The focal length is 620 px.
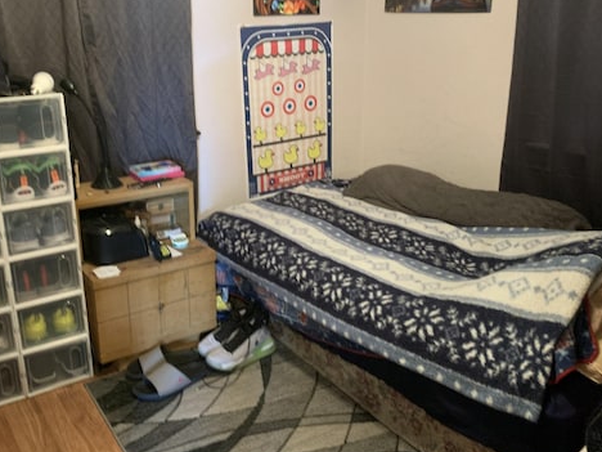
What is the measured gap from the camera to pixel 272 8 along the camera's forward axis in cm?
310

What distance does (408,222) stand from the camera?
278 cm

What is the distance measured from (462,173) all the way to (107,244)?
1769 millimetres

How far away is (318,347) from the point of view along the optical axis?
8.12 ft

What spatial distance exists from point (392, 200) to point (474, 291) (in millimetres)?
1053

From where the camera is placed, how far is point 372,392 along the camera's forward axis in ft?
7.36

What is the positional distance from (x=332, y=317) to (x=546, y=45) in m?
1.48

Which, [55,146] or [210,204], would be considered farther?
[210,204]

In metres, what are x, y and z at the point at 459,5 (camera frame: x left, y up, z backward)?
(-0.76, 1.05, -2.98)

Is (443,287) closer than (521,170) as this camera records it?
Yes

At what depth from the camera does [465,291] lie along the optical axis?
6.71ft

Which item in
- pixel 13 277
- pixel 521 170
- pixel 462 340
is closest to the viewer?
pixel 462 340

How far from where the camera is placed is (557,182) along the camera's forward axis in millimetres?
2712

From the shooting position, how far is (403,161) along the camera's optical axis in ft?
11.4

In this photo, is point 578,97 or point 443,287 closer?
point 443,287

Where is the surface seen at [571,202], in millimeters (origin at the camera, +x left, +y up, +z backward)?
(-1153, 99, -2677)

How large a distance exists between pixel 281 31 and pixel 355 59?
0.54 meters

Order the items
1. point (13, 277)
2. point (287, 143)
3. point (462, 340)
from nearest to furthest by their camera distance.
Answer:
point (462, 340) → point (13, 277) → point (287, 143)

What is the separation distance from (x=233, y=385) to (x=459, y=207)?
1.24 metres

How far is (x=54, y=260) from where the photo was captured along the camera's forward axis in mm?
2348

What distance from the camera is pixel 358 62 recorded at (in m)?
3.53

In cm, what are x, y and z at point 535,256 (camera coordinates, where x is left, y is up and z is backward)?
(-82, -11, -219)

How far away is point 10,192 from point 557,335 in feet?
6.00
